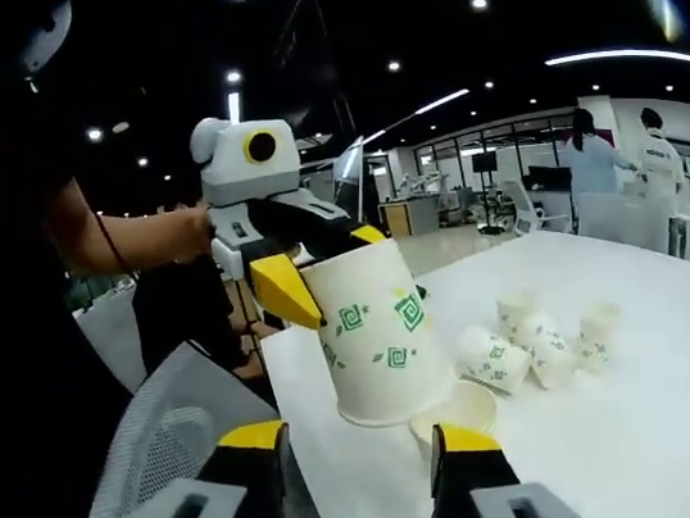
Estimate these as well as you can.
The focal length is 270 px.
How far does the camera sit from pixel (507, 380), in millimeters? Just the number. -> 252
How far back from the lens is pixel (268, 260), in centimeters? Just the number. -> 14.4
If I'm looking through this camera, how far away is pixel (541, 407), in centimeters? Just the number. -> 21.9
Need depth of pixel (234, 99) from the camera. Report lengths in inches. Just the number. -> 97.5
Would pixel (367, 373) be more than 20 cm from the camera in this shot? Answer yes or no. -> No
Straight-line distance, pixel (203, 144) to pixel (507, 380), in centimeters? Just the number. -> 39.2
